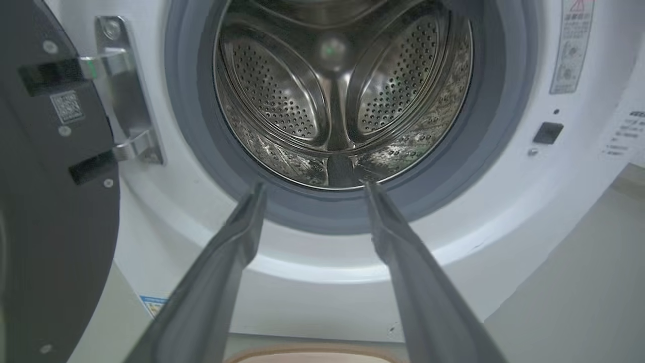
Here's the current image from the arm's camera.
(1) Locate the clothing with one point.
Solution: I can't see the clothing here.
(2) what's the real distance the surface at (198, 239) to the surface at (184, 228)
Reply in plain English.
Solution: Close to 23mm.
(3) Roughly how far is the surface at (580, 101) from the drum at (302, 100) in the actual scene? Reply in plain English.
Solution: 518mm
